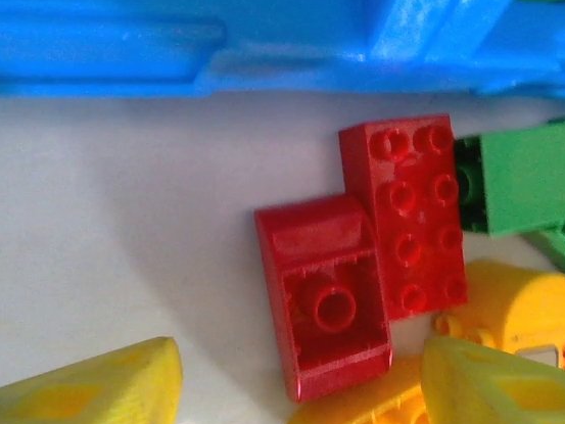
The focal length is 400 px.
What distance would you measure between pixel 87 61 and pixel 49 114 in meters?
0.046

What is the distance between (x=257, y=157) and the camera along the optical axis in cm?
13.0

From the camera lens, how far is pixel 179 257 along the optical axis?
4.94 inches

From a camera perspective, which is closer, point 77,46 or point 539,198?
point 77,46

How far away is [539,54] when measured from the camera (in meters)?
0.091

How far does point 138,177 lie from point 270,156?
0.041 m

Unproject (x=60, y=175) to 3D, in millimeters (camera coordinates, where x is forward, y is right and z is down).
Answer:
(115, -63, -10)

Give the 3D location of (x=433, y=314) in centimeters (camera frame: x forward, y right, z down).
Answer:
(15.0, 5.7, 3.9)

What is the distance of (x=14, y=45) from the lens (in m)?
0.067

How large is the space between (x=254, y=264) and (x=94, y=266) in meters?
0.048

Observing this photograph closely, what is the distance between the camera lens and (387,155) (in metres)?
0.118

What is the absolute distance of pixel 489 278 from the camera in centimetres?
13.7

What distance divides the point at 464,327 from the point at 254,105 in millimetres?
103

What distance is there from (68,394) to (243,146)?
0.082m

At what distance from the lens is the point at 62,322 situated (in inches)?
4.63

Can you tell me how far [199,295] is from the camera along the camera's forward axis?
128mm

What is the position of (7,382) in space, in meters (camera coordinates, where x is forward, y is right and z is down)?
(0.115, -0.077, 0.048)

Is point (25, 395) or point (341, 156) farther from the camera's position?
point (341, 156)

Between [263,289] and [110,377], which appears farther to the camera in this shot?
[263,289]

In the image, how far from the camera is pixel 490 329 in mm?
127

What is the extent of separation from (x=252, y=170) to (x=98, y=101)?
0.161 feet
